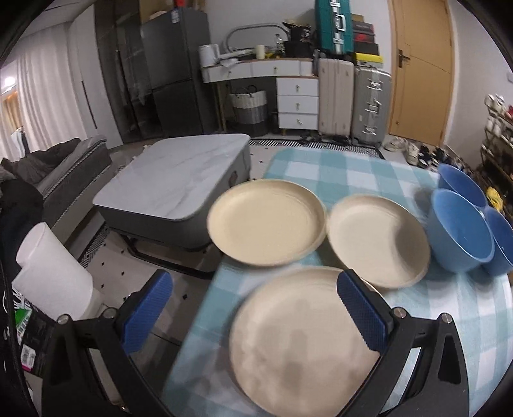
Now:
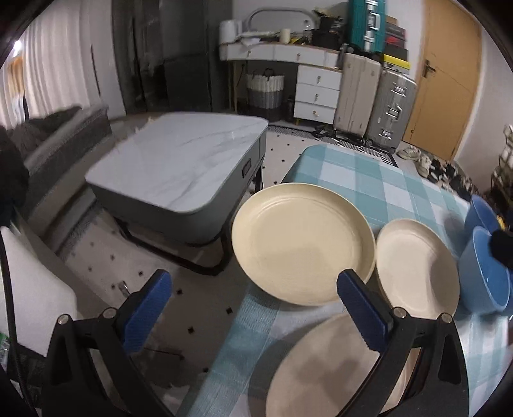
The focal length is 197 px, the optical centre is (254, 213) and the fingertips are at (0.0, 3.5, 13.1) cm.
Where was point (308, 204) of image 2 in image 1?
[270, 195]
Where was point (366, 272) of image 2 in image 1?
[317, 239]
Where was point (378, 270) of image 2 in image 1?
[330, 238]
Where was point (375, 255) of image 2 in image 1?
[327, 226]
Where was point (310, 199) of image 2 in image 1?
[271, 191]
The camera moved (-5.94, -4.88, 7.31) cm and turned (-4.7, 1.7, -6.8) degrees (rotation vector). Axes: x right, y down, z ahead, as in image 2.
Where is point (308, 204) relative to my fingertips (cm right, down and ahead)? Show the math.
Same point in image 1: (270, 195)
Lens distortion: small
Without the rotation = (270, 195) rotated by (4.7, -1.7, 6.8) degrees = (267, 180)
Parallax in x = 267 - 308 = -41 px
Pixels from centre = 267 - 254 = 13 px
Depth = (focal length * move right - pixels from centre * move ahead) / parallax = (197 * (-5.94) - 13 * 7.31) / (-41) = (-1170.18 - 95.03) / (-41) = -1265.21 / (-41) = 30.9 cm
Right of the camera = (x - centre x) * depth / focal length = (308 - 254) * 30.9 / 197 = 8.5 cm
Down from the camera = (y - centre y) * depth / focal length = (204 - 213) * 30.9 / 197 = -1.4 cm
Offset = (right, down, depth) - fingertips = (8.5, -1.4, 30.9) - (0.0, 3.5, 13.1) = (8.5, -4.9, 17.8) cm
Between the fingers? no
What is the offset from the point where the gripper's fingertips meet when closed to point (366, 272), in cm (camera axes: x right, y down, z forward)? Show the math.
Same point in image 1: (317, 239)
Lens distortion: too large to triangulate
Estimated depth: about 21.0 cm
Right of the camera: about 13.9 cm
Down from the camera: about 7.3 cm
Offset = (right, down, depth) - fingertips = (13.9, 7.3, 21.0) - (0.0, 3.5, 13.1) = (13.9, 3.8, 7.9) cm
Between the fingers? no
